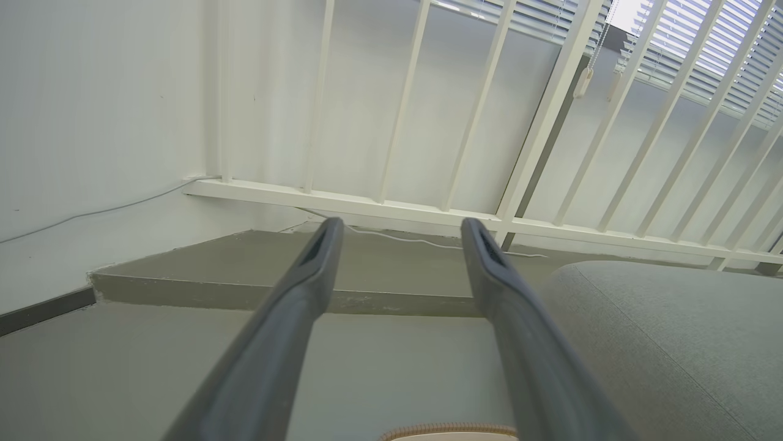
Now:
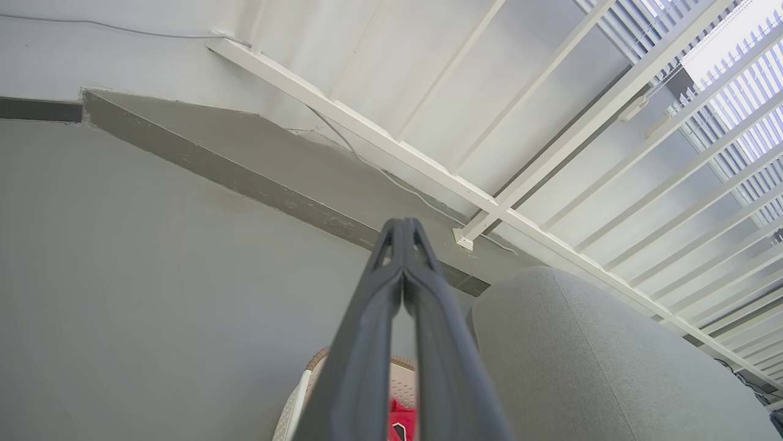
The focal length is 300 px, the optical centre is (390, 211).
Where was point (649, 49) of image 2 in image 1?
[569, 26]
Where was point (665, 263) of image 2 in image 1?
[695, 204]
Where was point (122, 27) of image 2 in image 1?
[105, 209]
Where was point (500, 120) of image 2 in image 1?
[464, 146]
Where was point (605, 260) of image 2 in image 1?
[635, 226]
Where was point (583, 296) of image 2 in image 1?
[620, 281]
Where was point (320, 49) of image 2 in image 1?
[284, 152]
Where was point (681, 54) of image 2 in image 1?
[601, 17]
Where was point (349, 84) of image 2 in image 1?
[321, 169]
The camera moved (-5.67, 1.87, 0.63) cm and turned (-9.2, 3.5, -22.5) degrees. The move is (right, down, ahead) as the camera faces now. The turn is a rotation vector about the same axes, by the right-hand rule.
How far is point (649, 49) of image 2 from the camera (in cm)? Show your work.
Match in image 1: (569, 26)
Lens distortion: too large to triangulate
Depth ≈ 70.6 cm
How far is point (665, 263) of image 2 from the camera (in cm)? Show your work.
Match in image 1: (695, 204)
Lens distortion: too large to triangulate
Depth ≈ 110.9 cm
